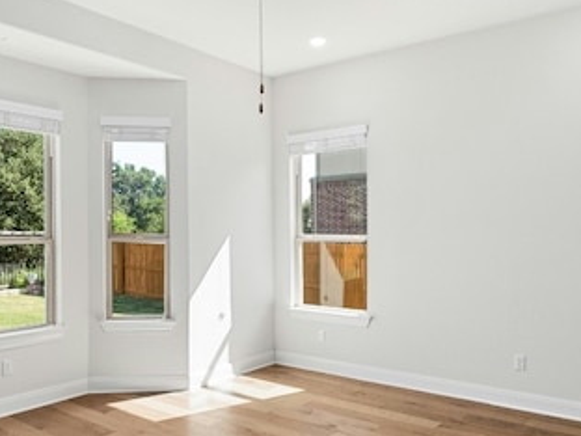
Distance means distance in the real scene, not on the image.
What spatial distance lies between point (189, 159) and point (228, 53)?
0.98 metres

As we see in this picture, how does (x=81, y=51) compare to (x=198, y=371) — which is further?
(x=198, y=371)

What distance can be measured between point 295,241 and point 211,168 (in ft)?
3.84

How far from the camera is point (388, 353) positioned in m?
4.82

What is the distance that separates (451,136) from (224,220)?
2.04 m

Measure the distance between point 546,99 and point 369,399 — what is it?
8.44 feet

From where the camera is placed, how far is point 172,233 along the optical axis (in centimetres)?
463

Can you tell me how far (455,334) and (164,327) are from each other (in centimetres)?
237

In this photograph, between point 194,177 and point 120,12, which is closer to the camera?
point 120,12

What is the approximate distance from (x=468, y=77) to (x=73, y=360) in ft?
12.7

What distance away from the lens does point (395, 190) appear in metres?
4.85

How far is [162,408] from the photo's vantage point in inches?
159

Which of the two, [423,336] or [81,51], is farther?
[423,336]

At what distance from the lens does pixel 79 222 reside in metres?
4.37

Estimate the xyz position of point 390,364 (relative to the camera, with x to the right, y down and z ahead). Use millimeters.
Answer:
(855, 1275, 4800)

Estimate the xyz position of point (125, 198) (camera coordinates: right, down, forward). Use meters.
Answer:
(-1.39, -0.16, 4.60)

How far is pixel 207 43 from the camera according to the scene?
4587 millimetres

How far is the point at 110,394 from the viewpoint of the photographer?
4.38 m

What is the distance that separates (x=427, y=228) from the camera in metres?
4.67

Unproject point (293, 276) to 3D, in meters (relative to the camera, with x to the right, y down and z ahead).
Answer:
(0.02, 0.59, 5.48)

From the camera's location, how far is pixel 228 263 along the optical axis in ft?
16.4
